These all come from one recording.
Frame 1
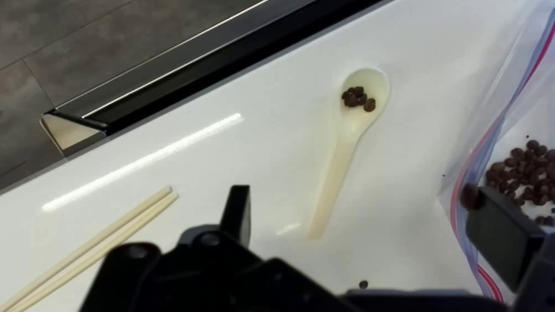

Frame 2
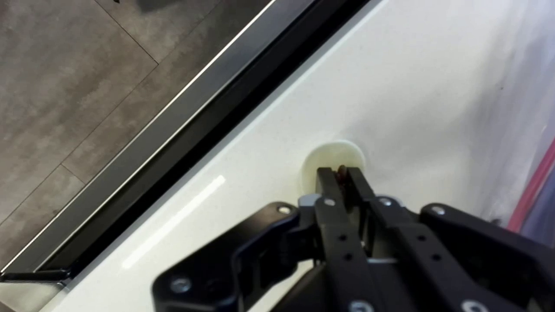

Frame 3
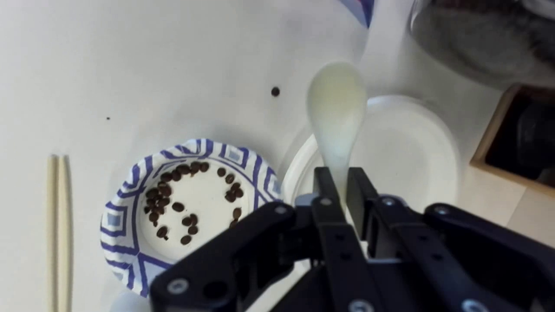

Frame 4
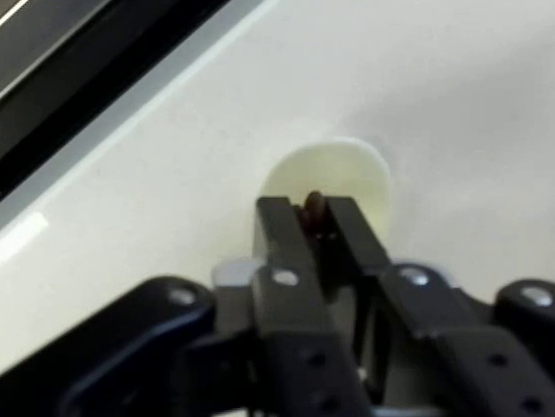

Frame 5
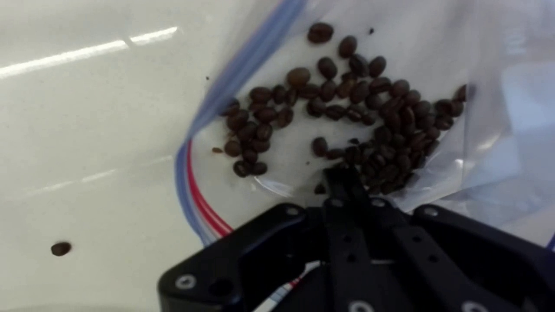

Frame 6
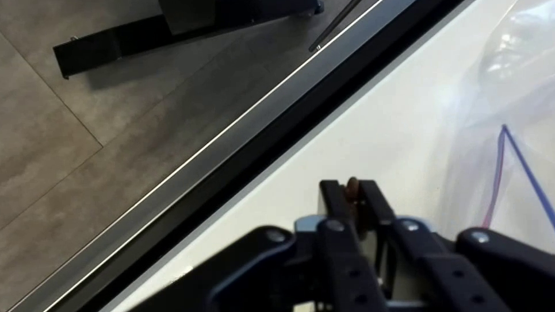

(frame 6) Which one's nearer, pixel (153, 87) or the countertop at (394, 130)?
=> the countertop at (394, 130)
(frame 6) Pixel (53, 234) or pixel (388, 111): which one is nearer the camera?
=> pixel (388, 111)
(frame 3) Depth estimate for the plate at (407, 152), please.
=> 35.9 cm
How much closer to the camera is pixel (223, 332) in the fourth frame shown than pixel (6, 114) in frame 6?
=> 94.1 cm
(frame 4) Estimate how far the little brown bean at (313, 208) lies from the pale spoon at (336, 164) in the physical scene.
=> 1.6 cm
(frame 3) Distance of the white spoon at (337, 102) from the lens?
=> 17.4 cm
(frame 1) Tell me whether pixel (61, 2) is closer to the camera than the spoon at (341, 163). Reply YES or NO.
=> NO
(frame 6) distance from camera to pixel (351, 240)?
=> 11.9 cm
